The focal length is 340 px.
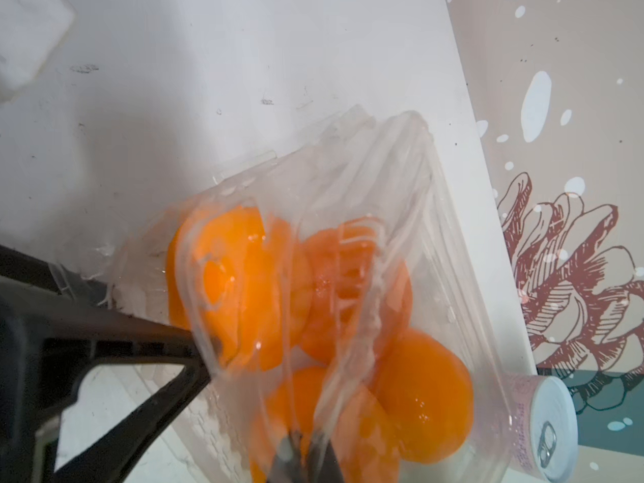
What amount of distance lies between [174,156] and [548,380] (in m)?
0.321

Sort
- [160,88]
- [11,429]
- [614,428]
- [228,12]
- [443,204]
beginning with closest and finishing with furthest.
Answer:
[11,429]
[160,88]
[228,12]
[443,204]
[614,428]

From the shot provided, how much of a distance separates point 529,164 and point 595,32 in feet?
0.402

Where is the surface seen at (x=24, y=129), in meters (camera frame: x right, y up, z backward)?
(-0.143, 0.050, -0.158)

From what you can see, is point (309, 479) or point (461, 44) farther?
point (461, 44)

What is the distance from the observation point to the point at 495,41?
404 mm

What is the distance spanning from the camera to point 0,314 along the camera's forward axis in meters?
0.062

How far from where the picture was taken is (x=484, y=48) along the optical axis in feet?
1.356

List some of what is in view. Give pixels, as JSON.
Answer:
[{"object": "clear container", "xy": [373, 171]}]

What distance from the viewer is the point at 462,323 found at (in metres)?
0.329

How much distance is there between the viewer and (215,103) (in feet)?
0.716

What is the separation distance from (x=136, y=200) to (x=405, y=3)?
1.068ft

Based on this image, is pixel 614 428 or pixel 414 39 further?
pixel 614 428

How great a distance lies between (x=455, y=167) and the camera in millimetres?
365

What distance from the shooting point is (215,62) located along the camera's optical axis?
22.2 cm

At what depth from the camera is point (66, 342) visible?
67 millimetres

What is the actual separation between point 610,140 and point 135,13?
16.46 inches

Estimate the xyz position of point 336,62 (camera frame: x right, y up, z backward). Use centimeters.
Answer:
(1.1, 13.7, -28.7)
